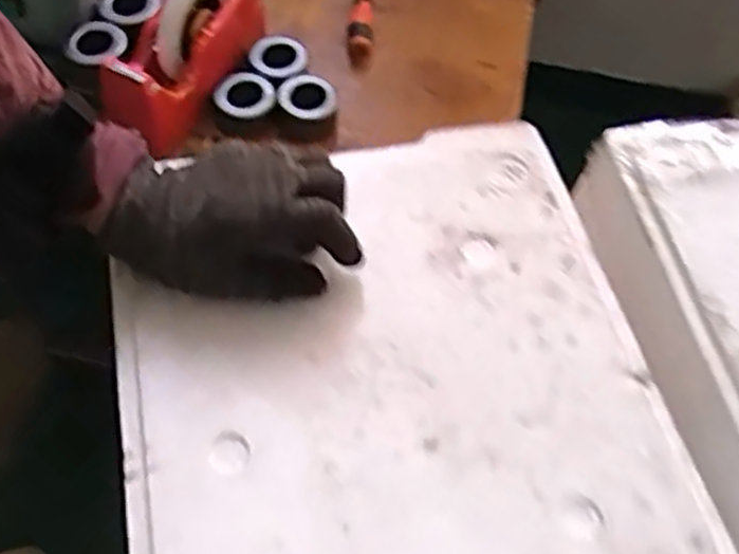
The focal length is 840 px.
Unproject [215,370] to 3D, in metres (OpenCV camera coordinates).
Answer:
(-0.082, 0.049, 0.448)

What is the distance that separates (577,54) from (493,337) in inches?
51.80

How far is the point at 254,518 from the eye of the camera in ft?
1.339

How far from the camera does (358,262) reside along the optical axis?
478 millimetres

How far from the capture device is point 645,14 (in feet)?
5.070

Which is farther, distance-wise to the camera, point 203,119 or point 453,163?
point 203,119

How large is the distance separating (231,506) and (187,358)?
8.3 cm

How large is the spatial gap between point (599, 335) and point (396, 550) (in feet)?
0.554

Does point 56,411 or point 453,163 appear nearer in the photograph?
point 453,163

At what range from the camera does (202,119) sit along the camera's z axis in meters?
0.807

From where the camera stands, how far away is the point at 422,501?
0.423 metres

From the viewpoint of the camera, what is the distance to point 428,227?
51.0 centimetres

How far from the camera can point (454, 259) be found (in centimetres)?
50.0

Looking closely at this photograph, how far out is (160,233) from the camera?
0.440m

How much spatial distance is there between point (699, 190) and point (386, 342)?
0.231 meters

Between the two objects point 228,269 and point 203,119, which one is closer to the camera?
point 228,269

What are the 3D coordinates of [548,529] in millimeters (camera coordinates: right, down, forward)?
(86, 121, 423)

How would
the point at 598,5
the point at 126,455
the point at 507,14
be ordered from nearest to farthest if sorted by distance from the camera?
the point at 126,455 → the point at 507,14 → the point at 598,5

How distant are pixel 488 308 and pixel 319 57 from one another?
490mm

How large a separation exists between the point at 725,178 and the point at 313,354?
11.48 inches

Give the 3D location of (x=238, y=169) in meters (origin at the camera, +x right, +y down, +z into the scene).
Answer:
(-0.071, -0.058, 0.449)

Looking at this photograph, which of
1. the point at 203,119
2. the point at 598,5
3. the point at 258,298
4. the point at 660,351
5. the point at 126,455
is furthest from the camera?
the point at 598,5

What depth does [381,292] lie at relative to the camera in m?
0.484
